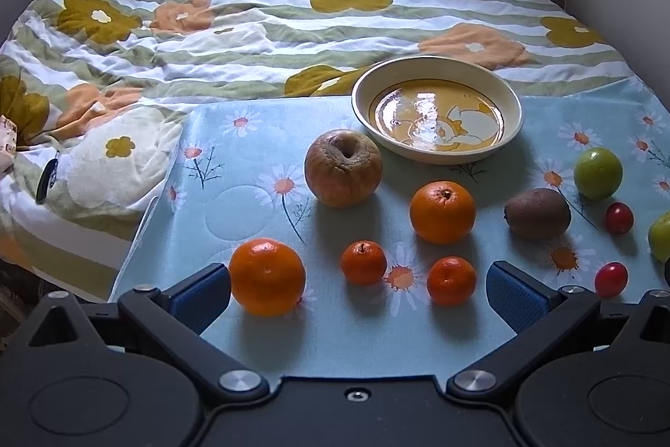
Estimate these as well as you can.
Distance to the camera of the cream bowl at (x=404, y=69), compared with the wrinkled brown apple: farther.
Vertical direction of the large orange at (x=267, y=274) from the cream bowl at (x=404, y=69) in the frame: down
The horizontal direction the large orange at (x=267, y=274) must move in the image to reach the kiwi is right.
For the cream bowl at (x=404, y=69) versus the kiwi in the camera frame, the vertical direction is up.
Left/right direction to push the kiwi to the cream bowl at (x=404, y=69): left.
The way the large orange at (x=267, y=274) must go, vertically in the frame, to land at the wrinkled brown apple is up.
